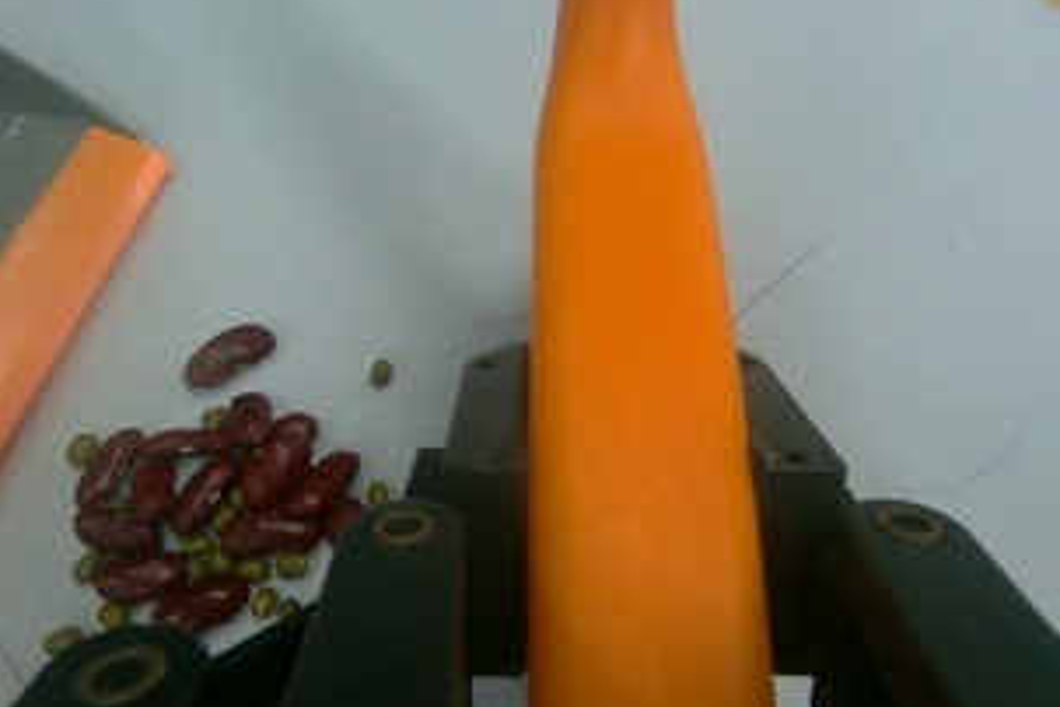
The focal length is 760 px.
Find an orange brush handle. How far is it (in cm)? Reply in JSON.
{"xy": [648, 635], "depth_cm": 6.9}
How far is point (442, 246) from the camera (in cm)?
16.6
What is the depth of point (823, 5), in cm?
21.2
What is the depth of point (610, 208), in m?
0.092
